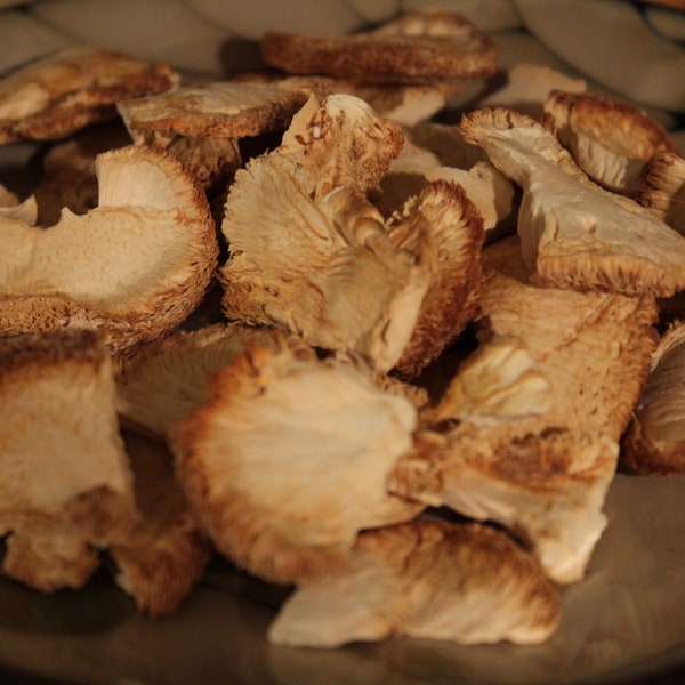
Pick the nearer of the golden brown mushroom slice seen at [424, 590] and the mushroom cap seen at [389, 50]. -> the golden brown mushroom slice
Need to know how long the golden brown mushroom slice seen at [424, 590] is before moving on. Say it as you would aloud. -> four centimetres
What's the span of the mushroom cap seen at [389, 50] along its longest direction? Say it as you would aloud. -> five centimetres
What's the as-the-crow-flies distance from the golden brown mushroom slice seen at [424, 590] to the mushroom cap seen at [389, 50]? Say it as you would aloud. -> fourteen centimetres
